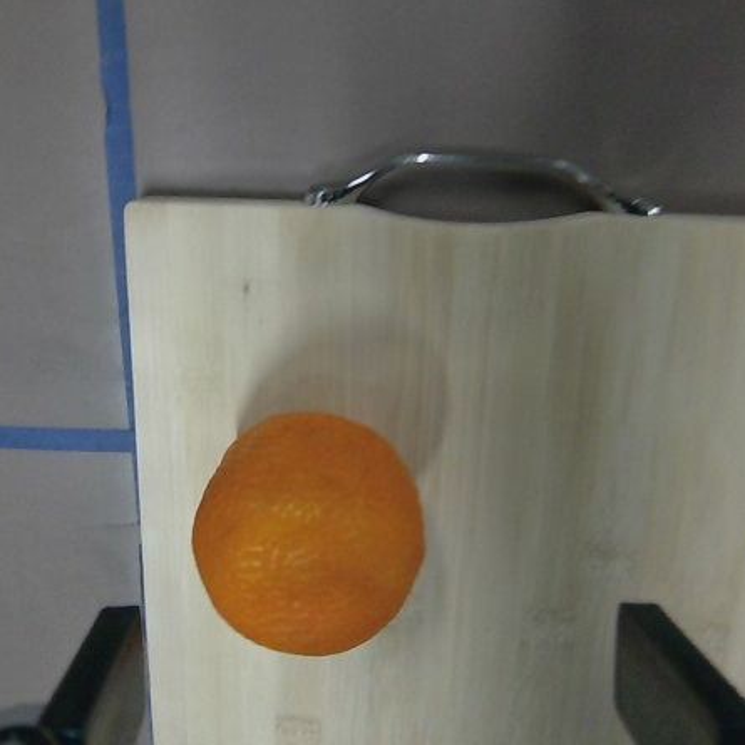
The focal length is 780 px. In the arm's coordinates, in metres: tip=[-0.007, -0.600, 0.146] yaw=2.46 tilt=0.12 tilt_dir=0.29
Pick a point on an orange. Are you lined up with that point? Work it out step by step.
Orange: pixel (308, 531)
Going straight down, the gripper lands at: (371, 488)
Offset right in the image: about -0.019 m
Offset up in the image: about -0.009 m
Image right, in the arm's axes = (cos(yaw), sin(yaw)) = (cos(2.46), sin(2.46)) = (-0.777, 0.630)
Image up, in the arm's axes = (-sin(yaw), cos(yaw)) = (-0.630, -0.777)
Move = offset right * image right + offset up * image up = -0.019 * (-0.777, 0.630) + (-0.009) * (-0.630, -0.777) = (0.020, -0.005) m
Goal = tip + move = (-0.007, -0.600) + (0.020, -0.005) = (0.013, -0.605) m
Length of the move = sqrt(0.020^2 + (-0.005)^2) = 0.021 m
Lined up (within 0.02 m)? 0.021 >= 0.02, so no
